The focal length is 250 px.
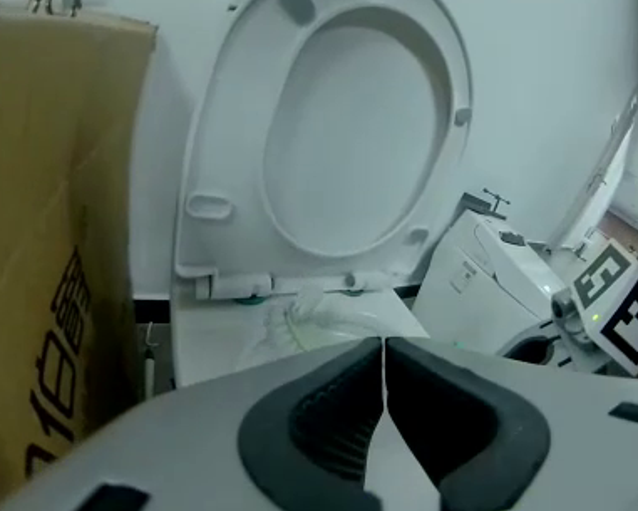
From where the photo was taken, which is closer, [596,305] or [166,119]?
[596,305]

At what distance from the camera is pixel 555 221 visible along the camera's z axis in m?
1.679

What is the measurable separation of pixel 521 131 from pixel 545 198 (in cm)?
89.8

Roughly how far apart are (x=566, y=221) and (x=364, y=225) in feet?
9.833

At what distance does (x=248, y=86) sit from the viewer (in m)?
0.187

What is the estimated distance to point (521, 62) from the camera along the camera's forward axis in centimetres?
49.6

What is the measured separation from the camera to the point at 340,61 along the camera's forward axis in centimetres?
21.0

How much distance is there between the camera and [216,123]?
196mm

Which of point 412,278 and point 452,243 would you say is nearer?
point 452,243

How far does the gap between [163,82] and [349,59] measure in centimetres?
31.0

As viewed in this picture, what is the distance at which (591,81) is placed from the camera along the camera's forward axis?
67.1cm

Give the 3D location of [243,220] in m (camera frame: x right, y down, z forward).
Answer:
(-0.077, -0.034, 0.258)

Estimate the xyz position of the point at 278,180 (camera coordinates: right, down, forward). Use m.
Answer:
(-0.044, -0.078, 0.262)

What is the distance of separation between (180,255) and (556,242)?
3320 mm

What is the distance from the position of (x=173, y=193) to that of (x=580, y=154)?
2333 millimetres

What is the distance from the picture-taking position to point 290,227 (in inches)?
11.76

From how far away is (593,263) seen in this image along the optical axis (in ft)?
0.459

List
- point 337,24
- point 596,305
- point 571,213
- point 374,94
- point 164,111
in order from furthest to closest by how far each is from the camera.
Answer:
1. point 571,213
2. point 164,111
3. point 374,94
4. point 337,24
5. point 596,305

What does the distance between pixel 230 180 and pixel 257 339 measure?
18.7 cm

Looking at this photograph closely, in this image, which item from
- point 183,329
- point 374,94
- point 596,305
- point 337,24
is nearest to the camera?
point 596,305

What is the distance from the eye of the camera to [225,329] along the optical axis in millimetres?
292

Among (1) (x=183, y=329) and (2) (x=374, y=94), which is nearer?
(2) (x=374, y=94)

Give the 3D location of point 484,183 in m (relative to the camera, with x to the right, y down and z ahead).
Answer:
(0.650, -0.277, 0.828)
